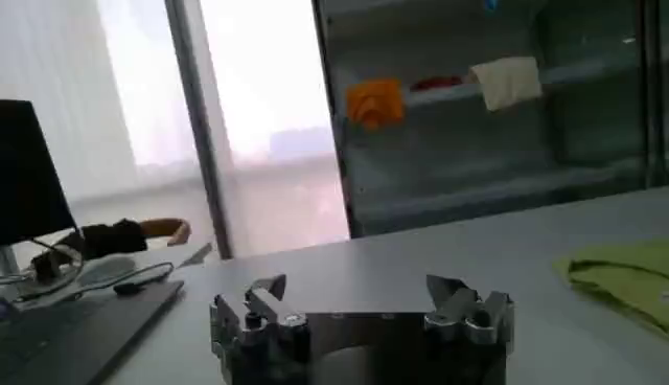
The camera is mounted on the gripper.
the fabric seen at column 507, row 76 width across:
0.191 m
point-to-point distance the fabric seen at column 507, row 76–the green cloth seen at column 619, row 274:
0.957 m
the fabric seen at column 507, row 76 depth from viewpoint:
1.134 m
